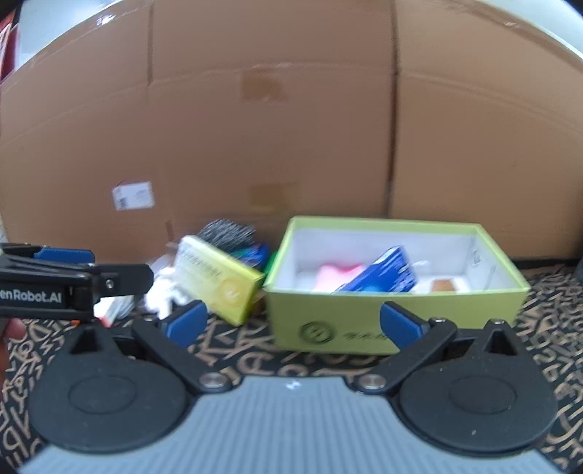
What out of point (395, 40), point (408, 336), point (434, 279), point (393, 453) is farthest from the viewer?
point (434, 279)

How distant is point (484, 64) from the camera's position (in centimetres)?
23.7

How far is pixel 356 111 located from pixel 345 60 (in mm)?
68

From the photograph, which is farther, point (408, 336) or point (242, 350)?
point (242, 350)

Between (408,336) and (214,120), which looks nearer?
(408,336)

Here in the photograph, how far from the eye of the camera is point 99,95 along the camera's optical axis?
313 mm

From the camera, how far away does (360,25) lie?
24.6 centimetres

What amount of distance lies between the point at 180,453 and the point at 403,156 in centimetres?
35.7

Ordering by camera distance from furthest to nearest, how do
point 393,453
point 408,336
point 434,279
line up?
point 434,279
point 408,336
point 393,453

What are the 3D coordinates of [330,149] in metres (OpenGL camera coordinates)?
(0.045, 0.125, -0.335)

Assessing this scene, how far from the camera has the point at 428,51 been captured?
24.7 cm

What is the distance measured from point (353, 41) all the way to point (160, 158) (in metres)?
0.315

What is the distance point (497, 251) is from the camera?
11.11 inches

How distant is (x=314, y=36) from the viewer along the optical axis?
0.262 metres

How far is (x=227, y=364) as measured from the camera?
10.61 inches

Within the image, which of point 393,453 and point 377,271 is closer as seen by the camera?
point 393,453

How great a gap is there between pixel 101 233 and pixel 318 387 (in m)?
0.528

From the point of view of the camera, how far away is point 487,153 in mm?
295

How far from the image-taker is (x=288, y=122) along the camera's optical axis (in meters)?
0.323

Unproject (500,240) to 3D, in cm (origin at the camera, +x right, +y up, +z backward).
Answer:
(33.2, 1.1, -35.0)

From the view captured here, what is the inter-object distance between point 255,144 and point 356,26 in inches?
8.17

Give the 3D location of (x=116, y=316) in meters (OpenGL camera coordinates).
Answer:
(-0.253, -0.098, -0.315)

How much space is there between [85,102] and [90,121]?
0.041 meters
